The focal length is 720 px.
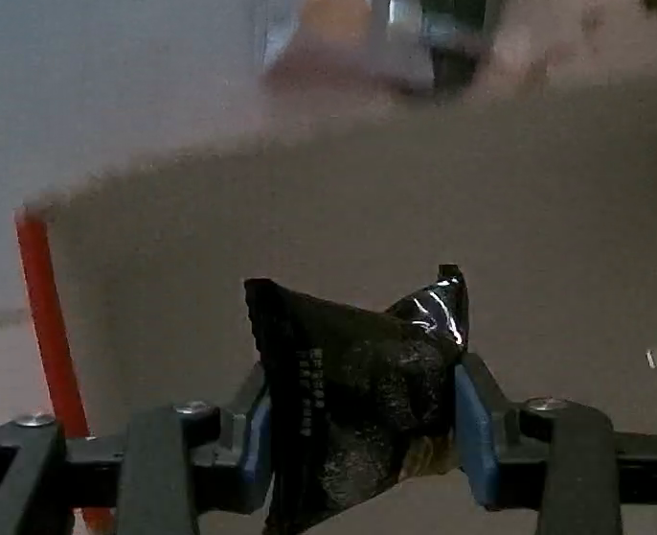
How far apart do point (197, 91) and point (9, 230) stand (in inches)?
4.13

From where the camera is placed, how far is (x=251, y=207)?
252 mm

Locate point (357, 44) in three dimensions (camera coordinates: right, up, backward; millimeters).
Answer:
(13, 100, -314)

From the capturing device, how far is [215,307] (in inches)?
11.58

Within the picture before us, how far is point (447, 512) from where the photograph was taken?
292mm

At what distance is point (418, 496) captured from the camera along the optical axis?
292mm

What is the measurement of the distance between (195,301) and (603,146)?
0.19 metres

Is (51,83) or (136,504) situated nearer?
(136,504)

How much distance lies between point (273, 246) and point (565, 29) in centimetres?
18.8

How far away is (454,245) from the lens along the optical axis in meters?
0.31

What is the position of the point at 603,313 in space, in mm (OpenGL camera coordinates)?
(126, -22, -314)

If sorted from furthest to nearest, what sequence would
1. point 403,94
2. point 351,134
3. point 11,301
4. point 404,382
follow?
point 403,94 > point 11,301 > point 351,134 > point 404,382

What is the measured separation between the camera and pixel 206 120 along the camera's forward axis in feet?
1.03

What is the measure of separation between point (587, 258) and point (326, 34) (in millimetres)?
157

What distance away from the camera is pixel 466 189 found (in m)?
0.31

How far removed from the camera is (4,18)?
0.31 meters

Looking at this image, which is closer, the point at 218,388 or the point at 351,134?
the point at 351,134

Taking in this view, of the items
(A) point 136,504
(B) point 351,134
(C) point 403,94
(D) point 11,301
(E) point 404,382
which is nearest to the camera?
(A) point 136,504

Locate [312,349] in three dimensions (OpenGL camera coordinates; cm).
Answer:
(-0.3, -1.4, -12.7)

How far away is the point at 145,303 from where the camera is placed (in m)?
0.29

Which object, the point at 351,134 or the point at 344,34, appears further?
the point at 344,34

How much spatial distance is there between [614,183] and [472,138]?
0.381ft

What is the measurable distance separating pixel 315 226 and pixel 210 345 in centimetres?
6.6
